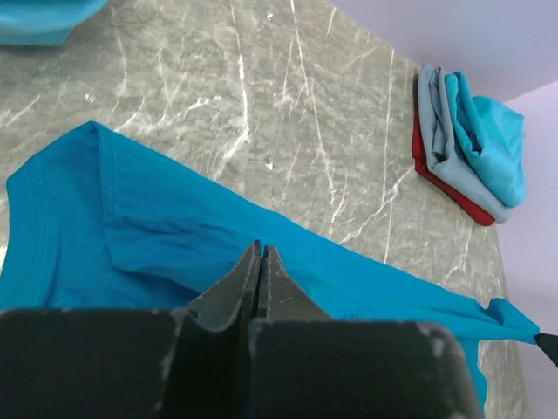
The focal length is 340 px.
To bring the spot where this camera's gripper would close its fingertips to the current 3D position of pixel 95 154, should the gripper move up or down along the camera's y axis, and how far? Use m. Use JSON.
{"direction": "up", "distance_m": 0.061}

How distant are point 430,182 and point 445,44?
252mm

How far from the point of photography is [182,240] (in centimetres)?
27.7

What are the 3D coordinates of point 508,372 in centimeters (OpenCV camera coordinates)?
(42.3, 29.3, 61.7)

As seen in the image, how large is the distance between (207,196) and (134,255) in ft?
0.250

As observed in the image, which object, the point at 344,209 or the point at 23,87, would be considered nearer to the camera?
the point at 23,87

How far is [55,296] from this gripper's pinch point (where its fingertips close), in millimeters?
164

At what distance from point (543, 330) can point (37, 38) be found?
0.867 meters

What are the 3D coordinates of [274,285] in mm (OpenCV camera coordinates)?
(-1, 21, 97)

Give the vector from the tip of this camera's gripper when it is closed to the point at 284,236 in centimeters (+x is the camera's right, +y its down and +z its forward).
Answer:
(1.3, 0.7, 18.9)

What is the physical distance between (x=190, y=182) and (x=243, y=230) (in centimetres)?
6.4

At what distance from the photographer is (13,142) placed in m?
0.231

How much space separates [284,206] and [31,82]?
0.788 ft

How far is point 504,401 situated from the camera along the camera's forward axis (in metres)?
0.582

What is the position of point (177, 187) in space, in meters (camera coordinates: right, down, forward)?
(-0.083, -0.020, 0.281)

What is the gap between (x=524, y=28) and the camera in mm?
568

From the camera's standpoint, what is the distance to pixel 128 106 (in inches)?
11.27

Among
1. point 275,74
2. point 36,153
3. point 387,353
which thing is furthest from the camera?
point 275,74

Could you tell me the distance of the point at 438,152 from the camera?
1.764ft

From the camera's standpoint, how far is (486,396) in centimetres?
55.0

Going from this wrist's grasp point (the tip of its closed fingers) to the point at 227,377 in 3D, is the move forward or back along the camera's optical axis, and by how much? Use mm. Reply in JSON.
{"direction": "back", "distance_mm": 92}

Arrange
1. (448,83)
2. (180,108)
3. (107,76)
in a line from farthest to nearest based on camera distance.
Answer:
(448,83)
(180,108)
(107,76)

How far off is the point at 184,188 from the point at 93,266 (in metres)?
0.090

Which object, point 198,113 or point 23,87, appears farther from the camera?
point 198,113

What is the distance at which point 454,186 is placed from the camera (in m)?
0.554

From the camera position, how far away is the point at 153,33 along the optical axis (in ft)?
1.034

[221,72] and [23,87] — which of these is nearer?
[23,87]
